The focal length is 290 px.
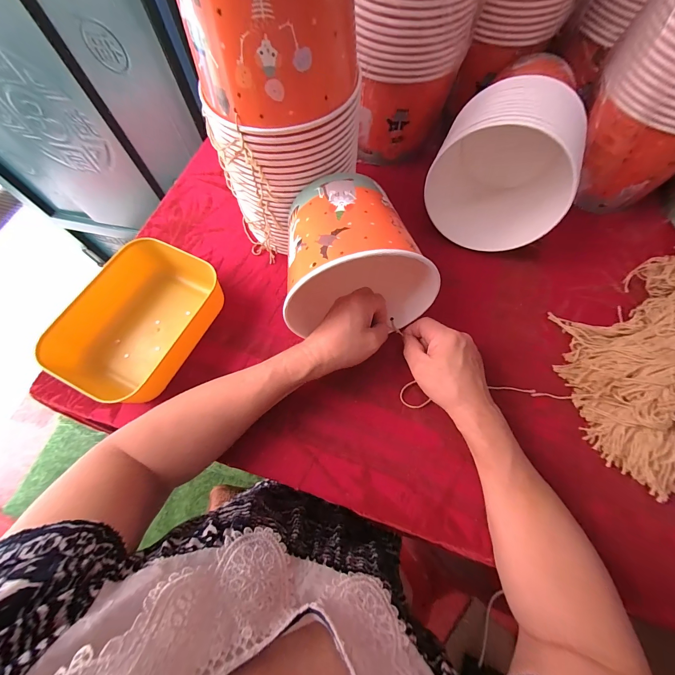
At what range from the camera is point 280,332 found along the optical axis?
0.391 m

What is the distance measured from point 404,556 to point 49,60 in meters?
1.235

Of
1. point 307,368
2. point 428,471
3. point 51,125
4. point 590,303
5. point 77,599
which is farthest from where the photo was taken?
point 51,125

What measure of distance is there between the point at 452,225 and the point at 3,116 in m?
1.009

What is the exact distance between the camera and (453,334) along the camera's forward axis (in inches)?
12.00

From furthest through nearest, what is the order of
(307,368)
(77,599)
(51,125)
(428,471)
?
1. (51,125)
2. (428,471)
3. (307,368)
4. (77,599)

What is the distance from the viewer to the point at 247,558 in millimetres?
236

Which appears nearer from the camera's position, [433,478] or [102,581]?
[102,581]

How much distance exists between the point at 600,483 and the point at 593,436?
0.163 ft

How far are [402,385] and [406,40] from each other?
0.410 metres

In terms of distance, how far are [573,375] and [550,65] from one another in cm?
40.1

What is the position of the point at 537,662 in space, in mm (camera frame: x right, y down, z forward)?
(161, 261, 236)

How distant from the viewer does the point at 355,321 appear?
0.309 meters

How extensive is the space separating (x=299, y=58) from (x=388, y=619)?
457mm

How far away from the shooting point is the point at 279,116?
0.856 ft

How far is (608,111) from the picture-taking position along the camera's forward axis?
1.163 feet

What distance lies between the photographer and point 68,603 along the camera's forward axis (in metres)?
0.166

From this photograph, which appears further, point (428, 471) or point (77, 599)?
point (428, 471)

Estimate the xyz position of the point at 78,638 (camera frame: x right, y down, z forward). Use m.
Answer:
(-0.134, 0.156, 0.152)

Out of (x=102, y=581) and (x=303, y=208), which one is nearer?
(x=102, y=581)

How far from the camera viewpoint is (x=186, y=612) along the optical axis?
0.179 meters

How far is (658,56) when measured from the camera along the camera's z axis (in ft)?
1.009

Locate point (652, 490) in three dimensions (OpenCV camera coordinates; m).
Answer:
(0.332, 0.161, 0.309)
